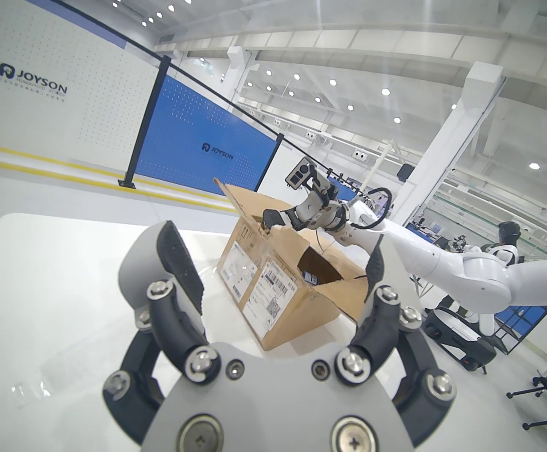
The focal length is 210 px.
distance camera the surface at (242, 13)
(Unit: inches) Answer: Approx. 217.1 in.
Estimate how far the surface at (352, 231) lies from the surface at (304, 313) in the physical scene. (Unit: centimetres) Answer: Approx. 18.6 cm.
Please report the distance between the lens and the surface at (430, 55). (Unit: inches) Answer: Approx. 186.1 in.
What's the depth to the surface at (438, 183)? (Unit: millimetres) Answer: Approx. 5717 mm.
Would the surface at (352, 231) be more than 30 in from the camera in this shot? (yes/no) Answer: No.
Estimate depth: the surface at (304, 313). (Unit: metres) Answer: Approx. 0.379 m.
